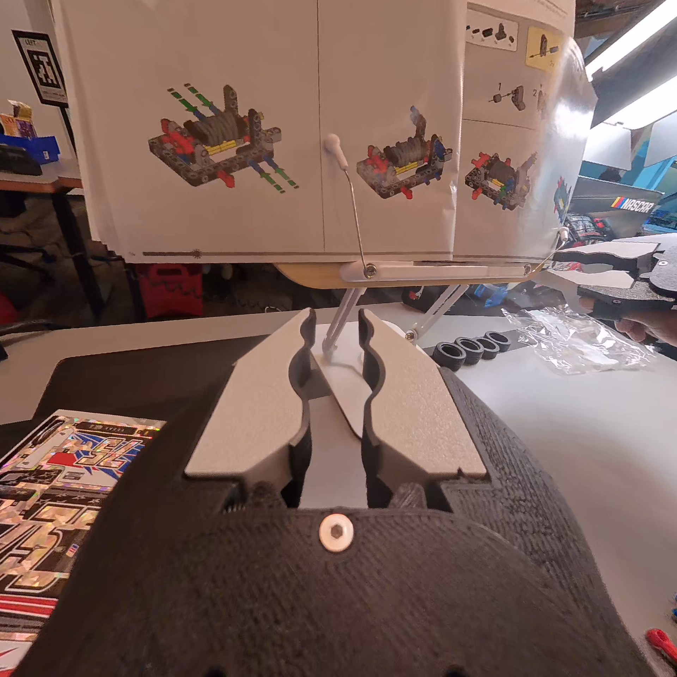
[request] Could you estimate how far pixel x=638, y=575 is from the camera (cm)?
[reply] 21.9 centimetres
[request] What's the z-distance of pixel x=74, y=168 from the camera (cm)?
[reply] 126.8 centimetres
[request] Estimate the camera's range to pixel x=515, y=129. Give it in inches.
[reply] 9.9 inches
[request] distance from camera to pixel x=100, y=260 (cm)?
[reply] 210.4 centimetres
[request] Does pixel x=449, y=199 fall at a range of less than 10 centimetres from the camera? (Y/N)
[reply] N
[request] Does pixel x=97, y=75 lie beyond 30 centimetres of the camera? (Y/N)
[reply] N
